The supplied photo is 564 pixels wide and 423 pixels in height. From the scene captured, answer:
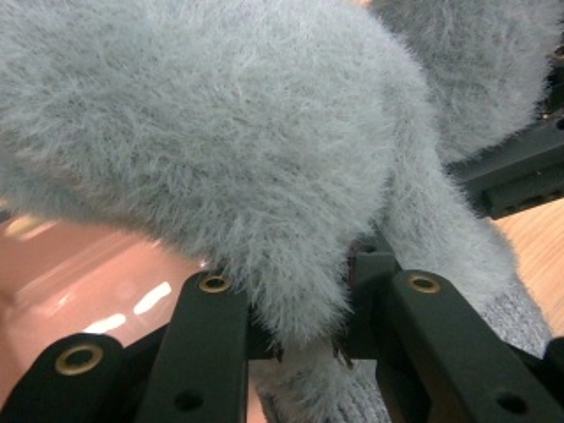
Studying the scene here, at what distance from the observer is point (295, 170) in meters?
0.076

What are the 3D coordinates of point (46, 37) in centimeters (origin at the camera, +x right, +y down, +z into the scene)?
(-4.2, -3.1, 6.6)

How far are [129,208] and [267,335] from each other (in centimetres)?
3.7

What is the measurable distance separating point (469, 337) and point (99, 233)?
0.301 meters

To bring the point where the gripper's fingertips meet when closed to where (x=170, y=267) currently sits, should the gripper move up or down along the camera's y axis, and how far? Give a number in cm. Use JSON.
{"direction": "down", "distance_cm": 3.8}

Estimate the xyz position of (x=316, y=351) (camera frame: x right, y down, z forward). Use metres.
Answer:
(0.007, 0.029, 0.080)

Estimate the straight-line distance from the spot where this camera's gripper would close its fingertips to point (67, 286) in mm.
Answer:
256

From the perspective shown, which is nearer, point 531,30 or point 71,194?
point 71,194

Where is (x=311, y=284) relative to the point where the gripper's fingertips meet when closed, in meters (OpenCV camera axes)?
(0.003, 0.007, -0.037)

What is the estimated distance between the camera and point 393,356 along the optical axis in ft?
0.232

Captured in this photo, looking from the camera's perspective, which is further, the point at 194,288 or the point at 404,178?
the point at 404,178

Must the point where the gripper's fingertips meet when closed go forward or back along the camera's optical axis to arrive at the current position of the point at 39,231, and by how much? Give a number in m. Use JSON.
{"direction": "forward", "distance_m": 0.149}

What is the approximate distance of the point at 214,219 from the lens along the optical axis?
0.075m

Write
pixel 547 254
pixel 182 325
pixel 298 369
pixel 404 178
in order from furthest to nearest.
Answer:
pixel 547 254 > pixel 404 178 > pixel 298 369 > pixel 182 325

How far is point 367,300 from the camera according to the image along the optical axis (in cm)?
8.1

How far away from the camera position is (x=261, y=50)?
0.079m

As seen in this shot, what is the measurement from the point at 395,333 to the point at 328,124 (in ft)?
0.161

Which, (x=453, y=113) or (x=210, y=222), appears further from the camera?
(x=453, y=113)

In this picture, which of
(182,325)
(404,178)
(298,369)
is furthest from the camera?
(404,178)

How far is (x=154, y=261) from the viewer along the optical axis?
1.025ft

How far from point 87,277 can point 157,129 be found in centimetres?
27.4

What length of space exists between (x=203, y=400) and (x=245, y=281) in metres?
0.029

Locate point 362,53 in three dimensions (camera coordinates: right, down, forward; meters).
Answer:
(0.020, -0.039, 0.096)

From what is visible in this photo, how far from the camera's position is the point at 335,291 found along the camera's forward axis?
0.080m

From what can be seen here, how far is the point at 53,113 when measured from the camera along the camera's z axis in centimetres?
6.7

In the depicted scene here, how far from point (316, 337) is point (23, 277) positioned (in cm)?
28.9

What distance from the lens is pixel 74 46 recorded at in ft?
0.220
